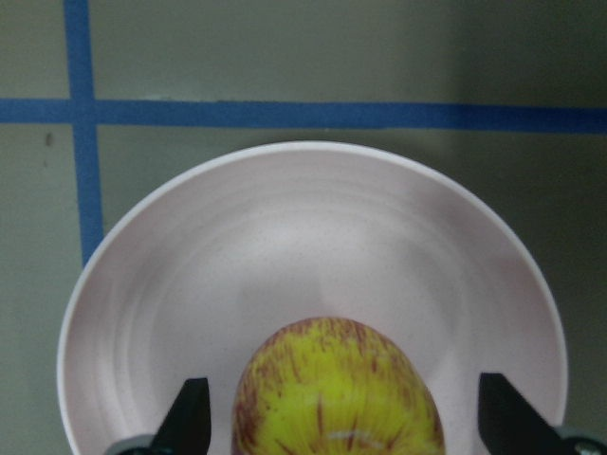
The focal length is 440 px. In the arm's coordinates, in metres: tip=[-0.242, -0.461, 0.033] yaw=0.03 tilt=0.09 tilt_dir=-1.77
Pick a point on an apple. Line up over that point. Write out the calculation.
Apple: at (327, 388)
Spot straight below the gripper: (335, 342)
Offset right in the image ≈ -0.005 m
Offset up in the image ≈ 0.017 m (measured in the arm's xy plane; from this camera angle, the point appears below the landing spot)
Image right, in the arm's axes = (cos(yaw), sin(yaw)) = (cos(0.03), sin(0.03)) = (1.000, 0.030)
Image up, in the arm's axes = (-sin(yaw), cos(yaw)) = (-0.030, 1.000)
Move = offset right · image right + offset up · image up = -0.005 · (1.000, 0.030) + 0.017 · (-0.030, 1.000) = (-0.006, 0.017) m
Target = tip + move = (-0.242, -0.461) + (-0.006, 0.017) = (-0.248, -0.444) m
Distance to move = √((-0.006)² + 0.017²) = 0.018 m
Already lined up (within 0.02 m)? 0.018 < 0.02, so yes
